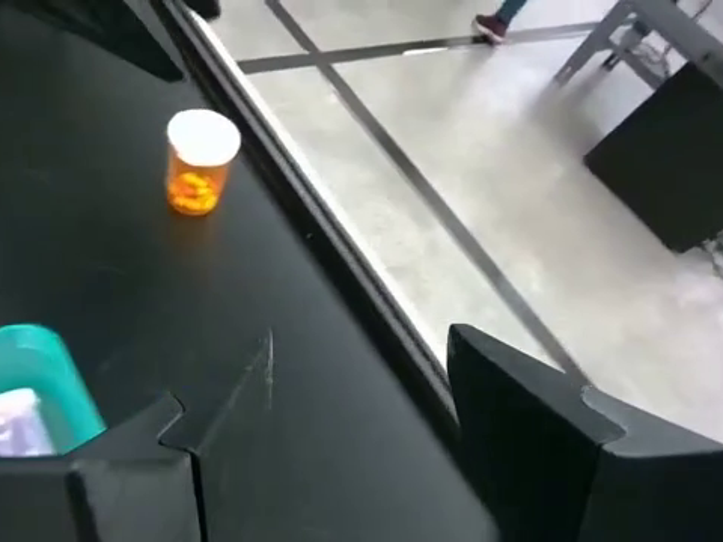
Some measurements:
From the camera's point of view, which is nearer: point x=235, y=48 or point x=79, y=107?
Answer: Point x=79, y=107.
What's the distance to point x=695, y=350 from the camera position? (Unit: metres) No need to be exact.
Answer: 2.0 m.
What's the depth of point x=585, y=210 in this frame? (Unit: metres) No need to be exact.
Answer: 2.1 m.
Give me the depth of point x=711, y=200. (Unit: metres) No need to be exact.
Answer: 2.0 m.
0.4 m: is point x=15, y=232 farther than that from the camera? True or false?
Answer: False.
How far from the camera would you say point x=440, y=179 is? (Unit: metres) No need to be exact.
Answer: 1.9 m.
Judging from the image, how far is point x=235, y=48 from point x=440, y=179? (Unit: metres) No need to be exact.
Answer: 0.9 m.
